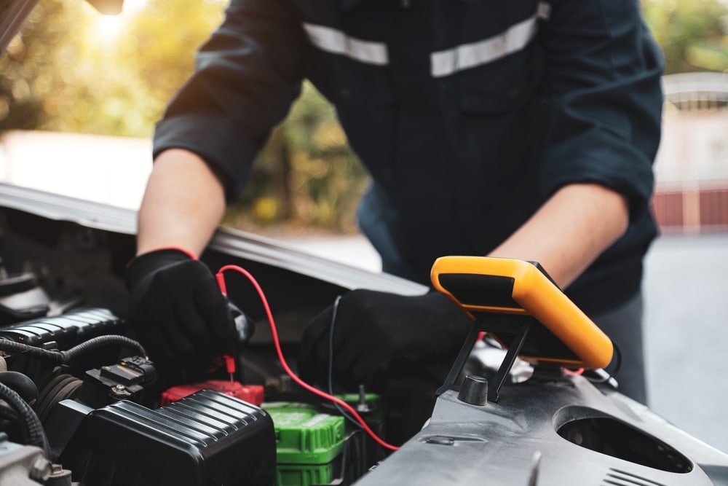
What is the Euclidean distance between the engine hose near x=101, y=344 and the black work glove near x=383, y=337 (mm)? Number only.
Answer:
306
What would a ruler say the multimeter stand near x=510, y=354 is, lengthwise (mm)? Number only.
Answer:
118
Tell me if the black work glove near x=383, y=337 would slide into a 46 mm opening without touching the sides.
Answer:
No.
